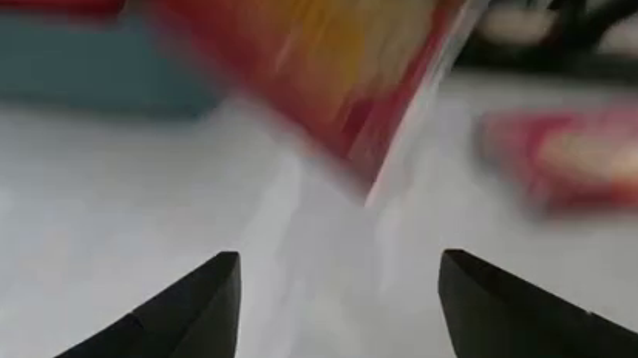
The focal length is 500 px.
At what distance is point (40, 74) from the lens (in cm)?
34.3

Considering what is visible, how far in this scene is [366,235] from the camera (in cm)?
27.1

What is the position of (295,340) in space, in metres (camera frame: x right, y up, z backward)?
(-0.010, -0.070, -0.215)

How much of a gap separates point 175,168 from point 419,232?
15.5 centimetres

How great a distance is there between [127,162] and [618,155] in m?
0.309

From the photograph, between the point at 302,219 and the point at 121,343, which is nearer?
the point at 121,343

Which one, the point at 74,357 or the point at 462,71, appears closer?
the point at 74,357

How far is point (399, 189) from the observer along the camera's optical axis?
306 millimetres

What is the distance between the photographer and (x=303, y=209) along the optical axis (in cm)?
28.8

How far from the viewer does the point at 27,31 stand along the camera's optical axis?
31.9cm

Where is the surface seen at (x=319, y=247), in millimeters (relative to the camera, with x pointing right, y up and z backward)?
(0, -36, -262)

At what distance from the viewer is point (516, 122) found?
34.7 centimetres

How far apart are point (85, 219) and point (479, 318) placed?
0.799 ft

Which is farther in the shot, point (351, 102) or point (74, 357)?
point (351, 102)

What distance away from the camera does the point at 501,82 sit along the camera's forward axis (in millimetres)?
426

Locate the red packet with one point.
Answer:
(291, 17)

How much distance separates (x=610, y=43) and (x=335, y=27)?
427 millimetres

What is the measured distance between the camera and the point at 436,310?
0.231 meters
